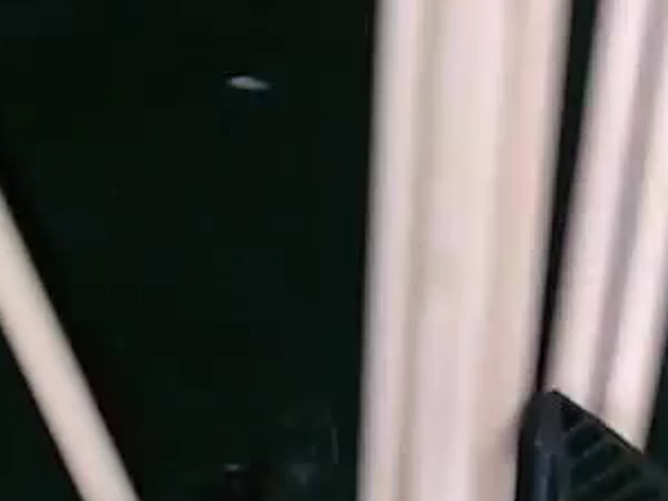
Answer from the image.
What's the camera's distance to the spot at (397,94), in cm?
around 12.1cm
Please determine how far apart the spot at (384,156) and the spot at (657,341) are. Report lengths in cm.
around 4.2cm
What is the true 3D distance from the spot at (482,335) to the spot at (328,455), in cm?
around 2.5cm
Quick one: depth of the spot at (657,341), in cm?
around 12.5cm
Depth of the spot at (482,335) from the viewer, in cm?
around 12.6cm
